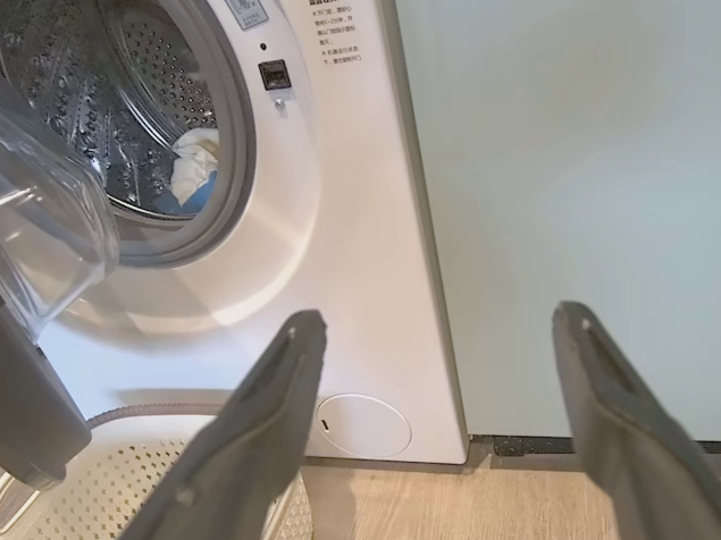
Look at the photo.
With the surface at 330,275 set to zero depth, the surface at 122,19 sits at 27 centimetres.
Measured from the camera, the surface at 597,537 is 55 centimetres away.
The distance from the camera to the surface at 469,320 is 51 centimetres.
